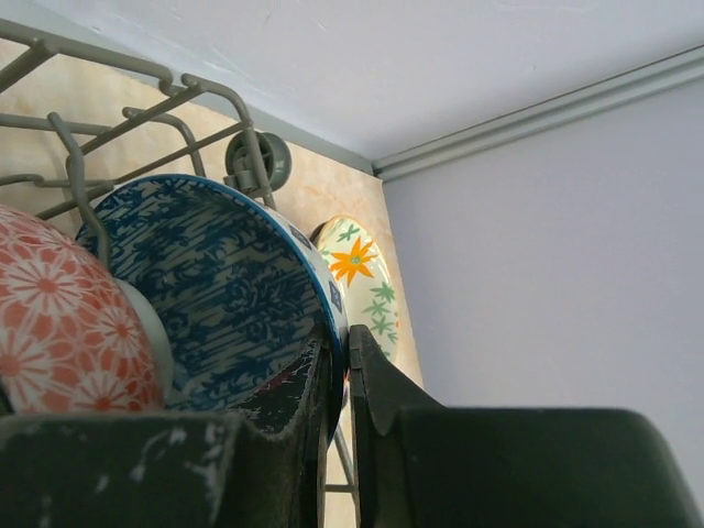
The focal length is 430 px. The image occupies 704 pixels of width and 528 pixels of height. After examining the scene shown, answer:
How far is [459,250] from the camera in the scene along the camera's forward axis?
59.8cm

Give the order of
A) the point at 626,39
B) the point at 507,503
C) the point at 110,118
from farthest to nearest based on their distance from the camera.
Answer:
the point at 626,39, the point at 110,118, the point at 507,503

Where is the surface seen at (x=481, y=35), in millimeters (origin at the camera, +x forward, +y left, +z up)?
(363, -110, 197)

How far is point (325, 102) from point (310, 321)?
320mm

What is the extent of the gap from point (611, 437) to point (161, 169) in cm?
27.4

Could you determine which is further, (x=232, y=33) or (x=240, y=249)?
(x=232, y=33)

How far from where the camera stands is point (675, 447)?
1.608 feet

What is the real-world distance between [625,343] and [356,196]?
14.39 inches

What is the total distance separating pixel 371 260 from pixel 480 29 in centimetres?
21.1

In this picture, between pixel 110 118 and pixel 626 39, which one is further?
pixel 626 39

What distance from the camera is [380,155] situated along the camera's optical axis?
1.981 ft

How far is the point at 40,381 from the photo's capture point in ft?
0.246

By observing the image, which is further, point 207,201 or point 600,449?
point 207,201

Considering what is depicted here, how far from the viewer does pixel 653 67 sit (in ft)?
1.557

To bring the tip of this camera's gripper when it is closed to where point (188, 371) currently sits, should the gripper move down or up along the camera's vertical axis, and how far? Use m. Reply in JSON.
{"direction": "down", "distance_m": 0.022}

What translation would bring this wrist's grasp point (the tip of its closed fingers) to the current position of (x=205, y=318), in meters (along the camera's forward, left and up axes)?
(0.026, 0.056, 0.000)

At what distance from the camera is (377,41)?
0.341m

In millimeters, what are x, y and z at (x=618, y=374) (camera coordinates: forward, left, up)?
(514, -322, -129)

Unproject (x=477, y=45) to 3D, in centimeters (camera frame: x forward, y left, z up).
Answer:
(37.9, -11.2, 19.7)

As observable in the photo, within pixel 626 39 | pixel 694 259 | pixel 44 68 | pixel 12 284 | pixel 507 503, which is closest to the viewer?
pixel 507 503

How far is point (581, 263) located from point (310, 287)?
1.561ft

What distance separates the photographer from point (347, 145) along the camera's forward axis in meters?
0.544

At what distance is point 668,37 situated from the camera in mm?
437

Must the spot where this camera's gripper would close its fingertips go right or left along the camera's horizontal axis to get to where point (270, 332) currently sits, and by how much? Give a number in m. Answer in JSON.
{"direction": "left", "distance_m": 0.028}

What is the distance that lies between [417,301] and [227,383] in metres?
0.474

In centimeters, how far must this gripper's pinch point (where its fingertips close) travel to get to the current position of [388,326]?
20.5

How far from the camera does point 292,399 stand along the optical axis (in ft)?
0.260
